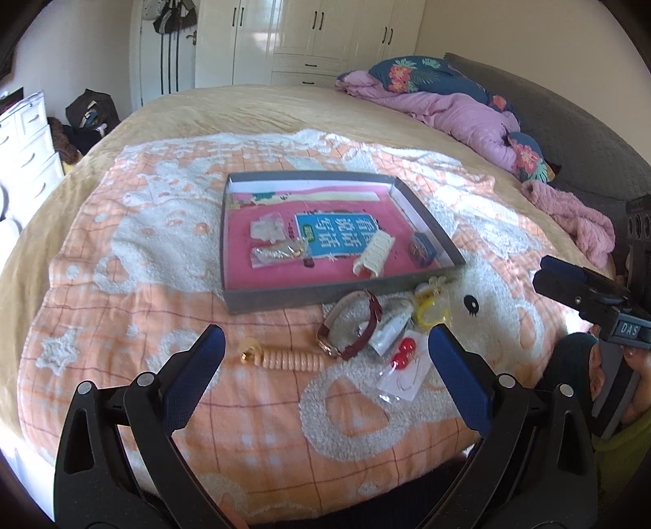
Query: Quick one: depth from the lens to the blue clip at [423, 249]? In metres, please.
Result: 0.317m
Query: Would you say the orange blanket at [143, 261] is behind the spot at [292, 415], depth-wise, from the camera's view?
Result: Yes
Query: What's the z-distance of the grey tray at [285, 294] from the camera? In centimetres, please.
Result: 23.5cm
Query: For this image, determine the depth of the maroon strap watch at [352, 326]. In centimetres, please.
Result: 25.4cm
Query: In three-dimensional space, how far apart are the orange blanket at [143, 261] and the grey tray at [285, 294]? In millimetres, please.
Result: 186mm
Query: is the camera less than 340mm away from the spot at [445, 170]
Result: No
